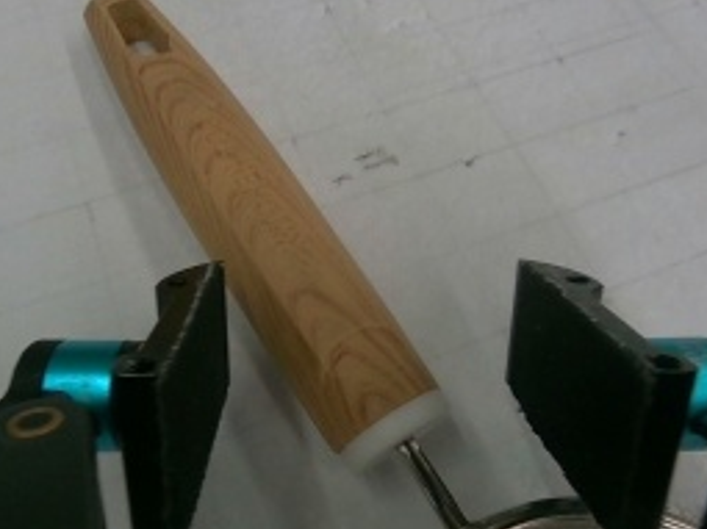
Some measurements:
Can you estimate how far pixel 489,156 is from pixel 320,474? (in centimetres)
Approx. 8 cm
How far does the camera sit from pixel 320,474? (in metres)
Approx. 0.11 m
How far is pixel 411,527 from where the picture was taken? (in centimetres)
Approx. 11 cm
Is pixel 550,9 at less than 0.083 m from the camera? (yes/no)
No
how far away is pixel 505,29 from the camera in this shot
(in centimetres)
Approx. 16 cm
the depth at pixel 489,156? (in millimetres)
Approx. 142 mm
